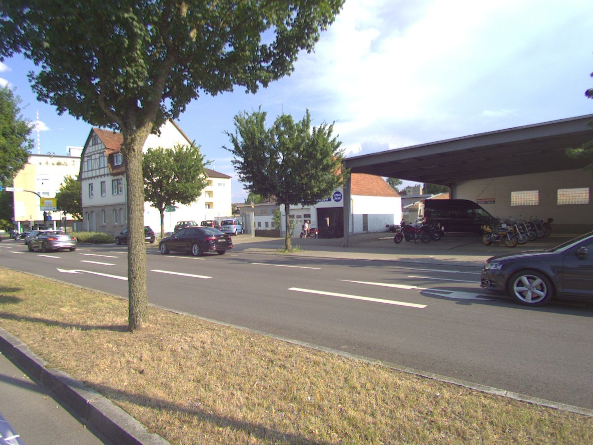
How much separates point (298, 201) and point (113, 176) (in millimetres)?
24984

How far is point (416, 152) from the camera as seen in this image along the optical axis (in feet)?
60.5

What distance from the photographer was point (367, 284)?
891 cm

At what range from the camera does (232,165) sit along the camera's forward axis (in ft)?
68.2

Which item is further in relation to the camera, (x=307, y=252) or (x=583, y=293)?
(x=307, y=252)

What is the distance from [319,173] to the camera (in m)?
17.9

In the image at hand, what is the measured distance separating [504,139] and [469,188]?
20.9 metres

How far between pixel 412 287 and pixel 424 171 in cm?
1927

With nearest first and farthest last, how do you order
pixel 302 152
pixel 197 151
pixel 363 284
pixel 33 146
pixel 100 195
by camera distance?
pixel 363 284
pixel 33 146
pixel 302 152
pixel 197 151
pixel 100 195

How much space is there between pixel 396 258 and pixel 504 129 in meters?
7.00

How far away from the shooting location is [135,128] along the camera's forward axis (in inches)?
165

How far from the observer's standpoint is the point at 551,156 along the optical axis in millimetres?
21941

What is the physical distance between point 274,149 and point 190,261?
6691 millimetres

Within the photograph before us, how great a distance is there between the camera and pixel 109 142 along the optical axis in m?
38.8

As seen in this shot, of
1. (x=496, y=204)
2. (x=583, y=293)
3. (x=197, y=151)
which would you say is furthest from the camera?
(x=496, y=204)

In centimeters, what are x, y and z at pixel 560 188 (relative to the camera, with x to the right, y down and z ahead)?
(2124, -268, 3114)

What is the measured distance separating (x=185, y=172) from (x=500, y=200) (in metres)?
27.4

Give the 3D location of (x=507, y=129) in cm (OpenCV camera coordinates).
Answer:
(879, -378, 1600)

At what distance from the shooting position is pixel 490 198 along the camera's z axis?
114ft

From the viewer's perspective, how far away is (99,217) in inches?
1535

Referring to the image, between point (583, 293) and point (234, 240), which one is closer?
point (583, 293)

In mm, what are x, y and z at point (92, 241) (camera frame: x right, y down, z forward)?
(-18479, 1641, 32399)
